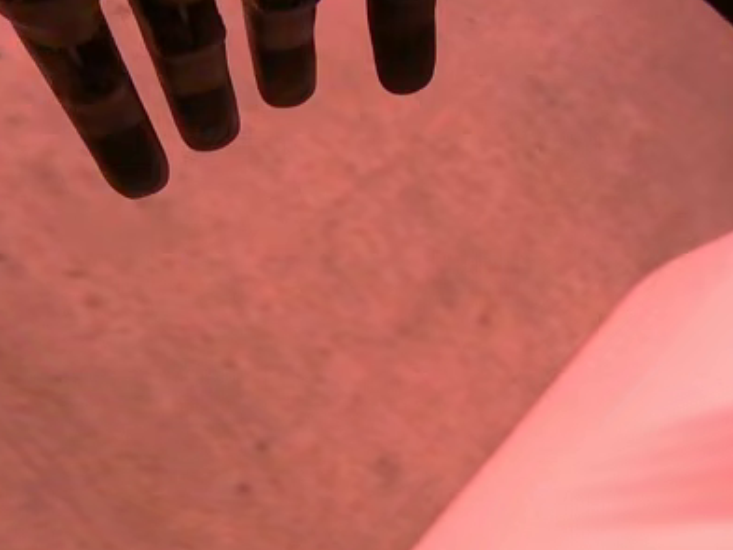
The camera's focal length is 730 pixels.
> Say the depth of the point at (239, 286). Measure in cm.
68.6 centimetres
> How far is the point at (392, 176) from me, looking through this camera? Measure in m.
0.799 metres
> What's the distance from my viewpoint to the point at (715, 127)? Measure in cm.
106.7 centimetres
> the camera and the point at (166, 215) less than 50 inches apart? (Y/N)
Y
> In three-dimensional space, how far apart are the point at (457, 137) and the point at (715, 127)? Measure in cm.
46.4 centimetres
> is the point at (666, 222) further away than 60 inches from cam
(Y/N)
N
